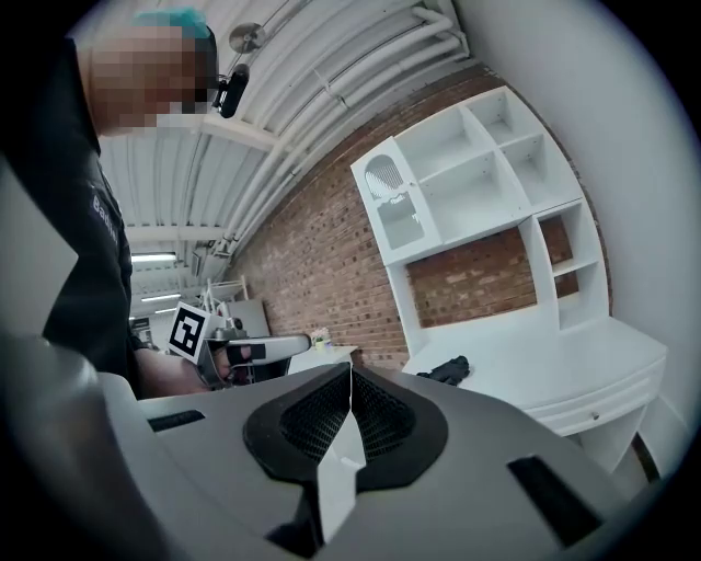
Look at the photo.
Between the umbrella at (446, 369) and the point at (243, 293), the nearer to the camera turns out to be the umbrella at (446, 369).
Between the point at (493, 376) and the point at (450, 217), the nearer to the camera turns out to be the point at (493, 376).
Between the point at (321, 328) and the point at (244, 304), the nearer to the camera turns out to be the point at (321, 328).
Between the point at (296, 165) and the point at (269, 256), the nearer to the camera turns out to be the point at (296, 165).
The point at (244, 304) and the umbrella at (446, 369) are 7.9 ft apart.
